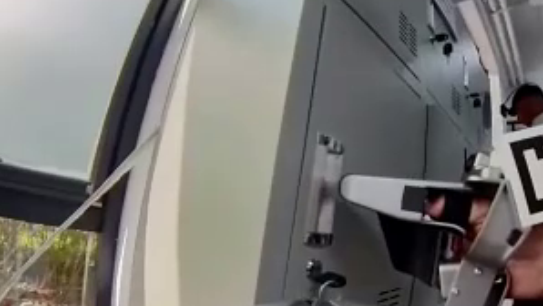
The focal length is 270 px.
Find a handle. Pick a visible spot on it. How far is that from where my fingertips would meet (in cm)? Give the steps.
Where the fingertips would meet: at (332, 296), depth ~ 11.0 cm
Handle: at (325, 188), depth ~ 26.6 cm
Ahead = object depth - fingertip depth = 26.6 - 11.0 = 15.6 cm
Right of the fingertips ~ 0.3 cm
Down from the fingertips ~ -3.6 cm
Distance = sqrt(ahead**2 + right**2 + down**2) = sqrt(15.6**2 + 0.3**2 + (-3.6)**2) = 16.0 cm
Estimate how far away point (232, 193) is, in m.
0.26
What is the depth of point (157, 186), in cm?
44.4
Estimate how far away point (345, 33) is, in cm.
30.1
